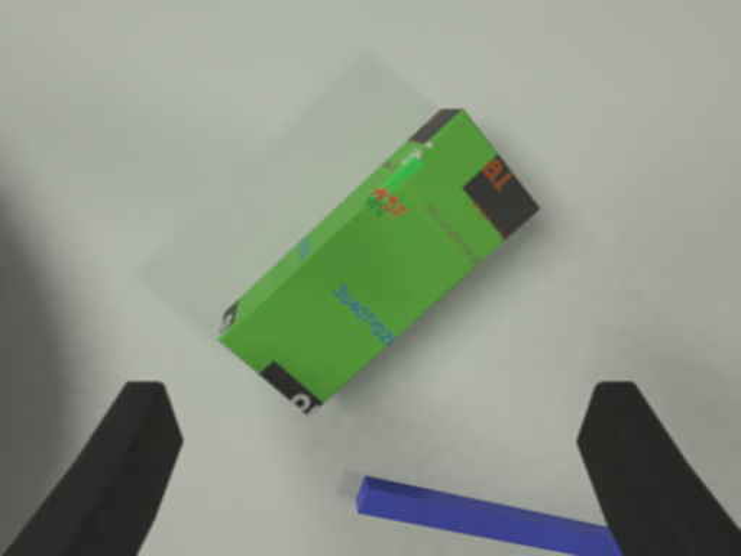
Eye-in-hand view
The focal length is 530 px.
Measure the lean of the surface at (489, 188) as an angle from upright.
90°.
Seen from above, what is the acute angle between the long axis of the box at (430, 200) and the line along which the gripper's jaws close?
42°.
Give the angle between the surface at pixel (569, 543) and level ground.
0°.
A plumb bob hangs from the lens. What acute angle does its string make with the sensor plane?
70°.
